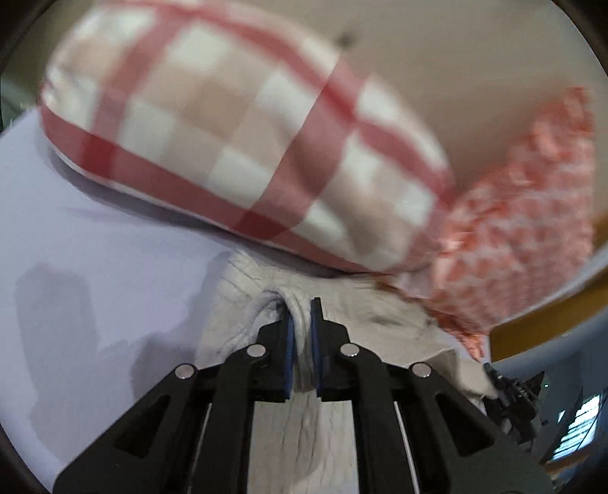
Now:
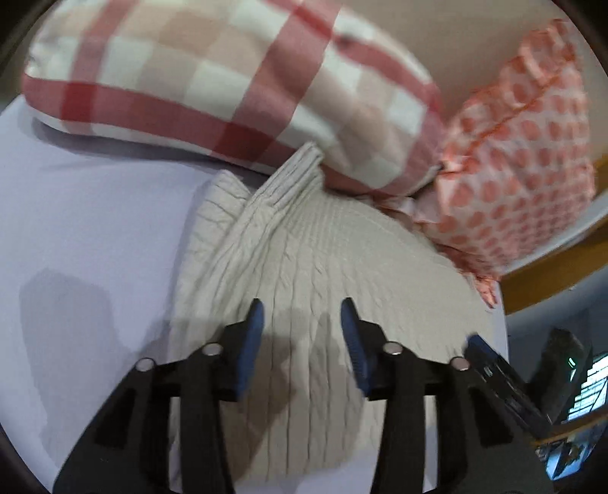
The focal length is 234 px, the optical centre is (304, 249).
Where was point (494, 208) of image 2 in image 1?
[487, 282]
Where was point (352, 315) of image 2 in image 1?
on the gripper
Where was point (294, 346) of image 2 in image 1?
moved
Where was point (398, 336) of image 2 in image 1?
hidden
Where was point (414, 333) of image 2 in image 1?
hidden
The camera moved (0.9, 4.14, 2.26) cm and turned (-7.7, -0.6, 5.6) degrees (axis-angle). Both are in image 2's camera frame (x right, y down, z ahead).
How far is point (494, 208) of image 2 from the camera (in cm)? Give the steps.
Match in image 1: (487, 282)
Lens distortion: too large to triangulate
Depth by eye ≈ 23.7 cm
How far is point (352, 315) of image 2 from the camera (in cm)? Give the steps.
Match in image 1: it moves with the camera, so can't triangulate
Depth by eye ≈ 10.5 cm
